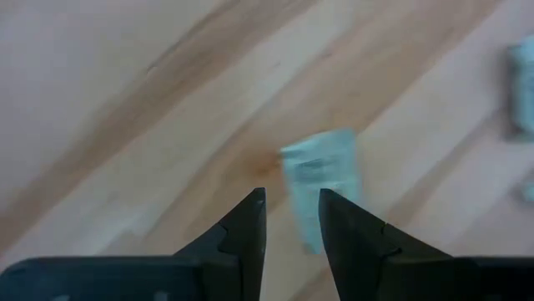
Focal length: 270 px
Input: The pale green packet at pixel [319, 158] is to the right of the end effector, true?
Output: Yes
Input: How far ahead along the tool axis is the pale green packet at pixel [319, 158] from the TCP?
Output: 2.7 centimeters
